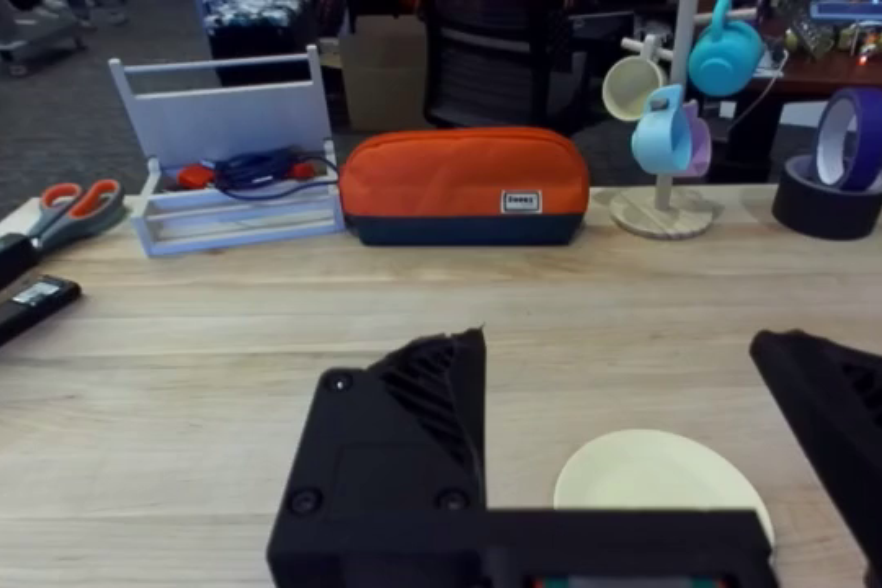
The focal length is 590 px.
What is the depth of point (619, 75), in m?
0.543
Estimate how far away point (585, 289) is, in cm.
50.7
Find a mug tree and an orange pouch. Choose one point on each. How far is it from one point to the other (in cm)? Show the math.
Mug tree: at (683, 49), depth ≈ 50.6 cm
Orange pouch: at (464, 185), depth ≈ 54.1 cm
Difference in the image plane ≈ 21.7 cm
Depth difference = 54.1 - 50.6 = 3.5 cm
Total distance = sqrt(difference in the image plane^2 + depth difference^2) = sqrt(21.7^2 + 3.5^2) = 22.0 cm
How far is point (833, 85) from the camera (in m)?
1.299
